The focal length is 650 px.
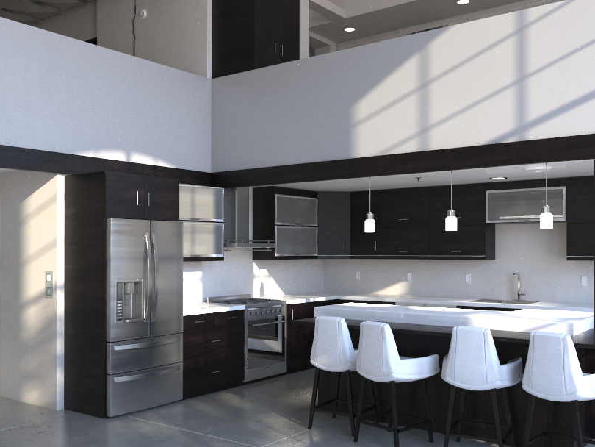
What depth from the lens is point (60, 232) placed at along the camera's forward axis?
240 inches

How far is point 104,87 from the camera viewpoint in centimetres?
652

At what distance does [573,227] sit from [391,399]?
353 cm

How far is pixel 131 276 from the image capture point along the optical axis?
5.87m

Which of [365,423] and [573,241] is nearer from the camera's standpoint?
[365,423]

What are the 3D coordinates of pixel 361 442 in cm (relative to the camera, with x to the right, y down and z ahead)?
(49, 168, 497)

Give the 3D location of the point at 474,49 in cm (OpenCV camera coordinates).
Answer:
(156, -153, 576)

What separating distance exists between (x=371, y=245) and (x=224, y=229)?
6.83 feet

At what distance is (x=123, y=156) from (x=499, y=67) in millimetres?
3728

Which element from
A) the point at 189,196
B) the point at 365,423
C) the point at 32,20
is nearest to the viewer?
the point at 365,423

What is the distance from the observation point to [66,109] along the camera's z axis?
6.17 metres

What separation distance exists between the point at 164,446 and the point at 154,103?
146 inches

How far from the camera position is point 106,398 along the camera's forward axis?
570 centimetres

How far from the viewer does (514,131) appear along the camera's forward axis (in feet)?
18.1

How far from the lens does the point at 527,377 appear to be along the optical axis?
4.30 meters

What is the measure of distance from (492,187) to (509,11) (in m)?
2.40

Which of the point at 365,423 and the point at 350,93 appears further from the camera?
the point at 350,93

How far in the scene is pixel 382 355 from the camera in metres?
4.76

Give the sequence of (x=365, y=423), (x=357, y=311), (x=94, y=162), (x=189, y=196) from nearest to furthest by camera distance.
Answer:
(x=365, y=423) < (x=357, y=311) < (x=94, y=162) < (x=189, y=196)

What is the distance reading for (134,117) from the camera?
6800 mm

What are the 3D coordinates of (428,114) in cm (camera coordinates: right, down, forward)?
(121, -100, 601)

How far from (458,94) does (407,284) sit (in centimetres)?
343

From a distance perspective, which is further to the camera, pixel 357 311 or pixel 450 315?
pixel 357 311
